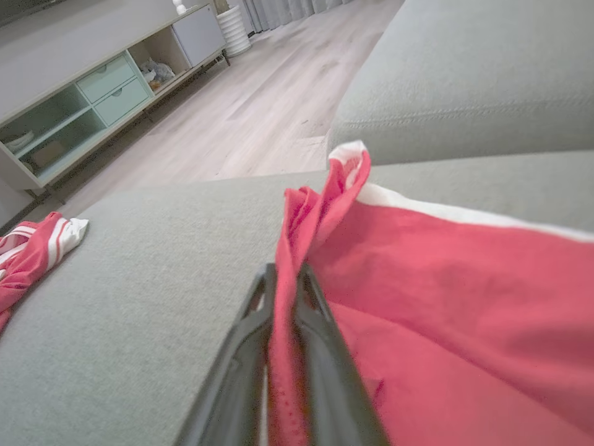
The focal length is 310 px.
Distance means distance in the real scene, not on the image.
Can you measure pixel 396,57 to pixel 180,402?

Just about 60.4 cm.

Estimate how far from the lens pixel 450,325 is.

14.1 cm from the camera.

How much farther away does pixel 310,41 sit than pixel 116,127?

Approximately 54.9 cm.

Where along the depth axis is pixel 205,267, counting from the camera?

I'd estimate 26.5 cm.

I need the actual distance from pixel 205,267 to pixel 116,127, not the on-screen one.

I'd say 211.5 cm.

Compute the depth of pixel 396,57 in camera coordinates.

Estimated at 55.8 cm.

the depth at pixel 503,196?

Depth: 23.2 cm.

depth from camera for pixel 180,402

I'd estimate 17.6 cm.

